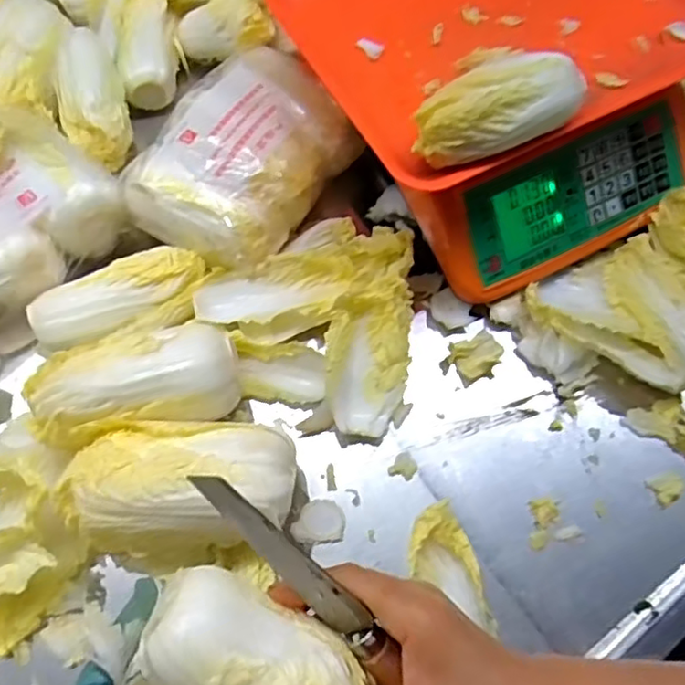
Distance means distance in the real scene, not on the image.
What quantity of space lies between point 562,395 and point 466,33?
0.280 metres

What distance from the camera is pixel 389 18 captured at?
1.589ft

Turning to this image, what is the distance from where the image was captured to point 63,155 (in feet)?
1.565

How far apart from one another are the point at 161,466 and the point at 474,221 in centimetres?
27.5

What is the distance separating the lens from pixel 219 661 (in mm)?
274

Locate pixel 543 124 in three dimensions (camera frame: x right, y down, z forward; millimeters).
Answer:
(129, -139, 407)

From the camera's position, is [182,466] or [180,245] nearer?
[182,466]

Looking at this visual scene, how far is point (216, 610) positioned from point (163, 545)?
0.118 metres

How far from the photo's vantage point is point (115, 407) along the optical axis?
395 millimetres

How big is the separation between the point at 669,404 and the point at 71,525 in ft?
1.356

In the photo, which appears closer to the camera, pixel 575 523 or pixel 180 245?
pixel 575 523

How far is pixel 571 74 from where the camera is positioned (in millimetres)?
403

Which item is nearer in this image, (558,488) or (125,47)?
(558,488)

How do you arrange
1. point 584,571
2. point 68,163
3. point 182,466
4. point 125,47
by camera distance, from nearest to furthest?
point 182,466 → point 584,571 → point 68,163 → point 125,47

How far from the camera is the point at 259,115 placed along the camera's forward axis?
49.5 centimetres

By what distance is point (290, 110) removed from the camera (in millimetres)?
507

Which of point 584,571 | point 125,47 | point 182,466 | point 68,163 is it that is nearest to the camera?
point 182,466

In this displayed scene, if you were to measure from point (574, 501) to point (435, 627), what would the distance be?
198 millimetres

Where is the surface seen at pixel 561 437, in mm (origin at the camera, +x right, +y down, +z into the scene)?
(158, 69, 459)

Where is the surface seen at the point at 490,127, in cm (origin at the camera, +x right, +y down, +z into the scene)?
(9.1, -13.2, 39.2)

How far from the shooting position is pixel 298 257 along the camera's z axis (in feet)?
1.604

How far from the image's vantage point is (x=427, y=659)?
0.920ft

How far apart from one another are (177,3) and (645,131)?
429mm
